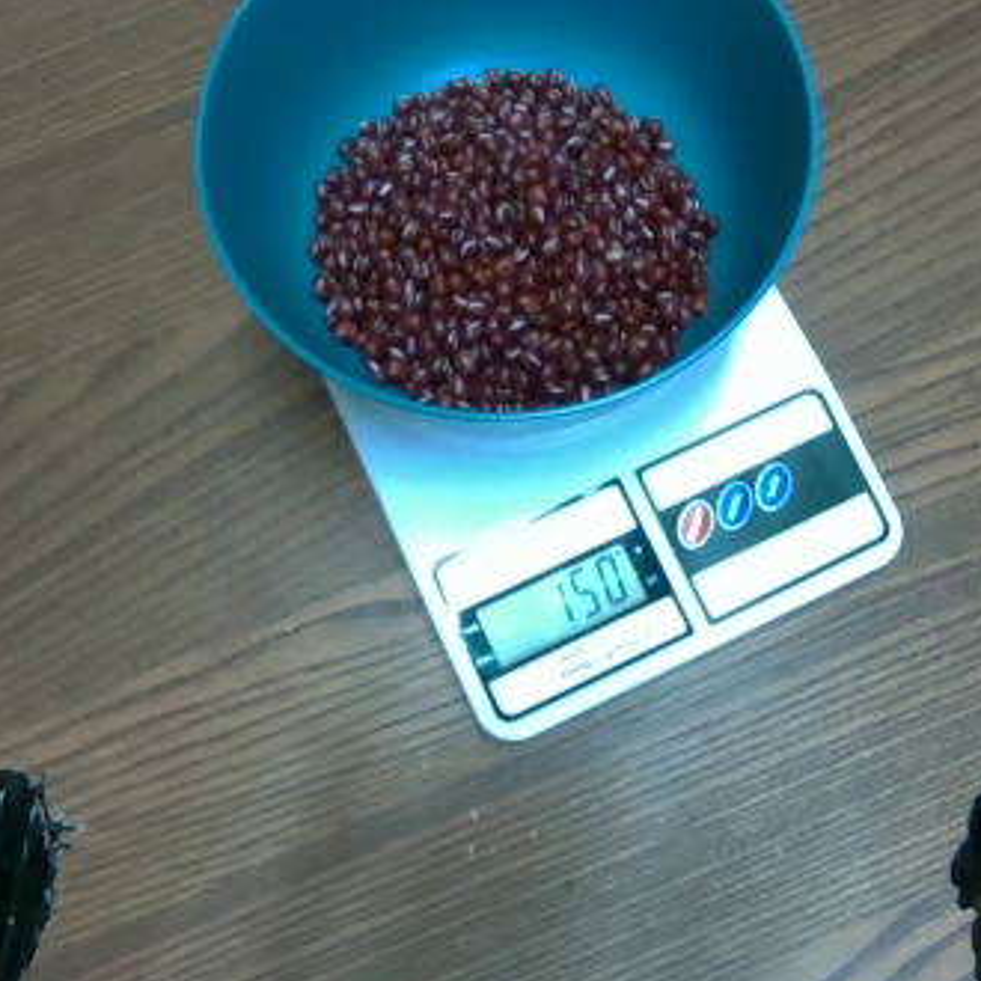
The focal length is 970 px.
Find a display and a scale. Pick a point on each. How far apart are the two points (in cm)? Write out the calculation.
Display: pixel (587, 593), depth ≈ 31.2 cm
Scale: pixel (619, 533), depth ≈ 31.4 cm
Gap in the image plane ≈ 2.2 cm
Depth gap = 31.4 − 31.2 = 0.2 cm
Straight-line distance = √(gap in the image plane² + depth gap²) = √(2.2² + 0.2²) = 2.2 cm
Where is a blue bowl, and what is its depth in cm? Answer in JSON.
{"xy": [361, 25], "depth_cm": 30.4}
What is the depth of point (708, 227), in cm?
30.9
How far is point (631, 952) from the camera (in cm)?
30.2
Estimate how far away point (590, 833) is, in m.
0.310
